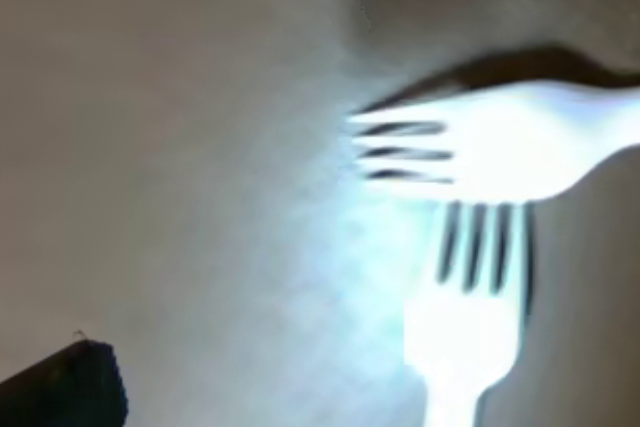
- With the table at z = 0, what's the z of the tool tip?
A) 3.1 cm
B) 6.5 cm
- B)
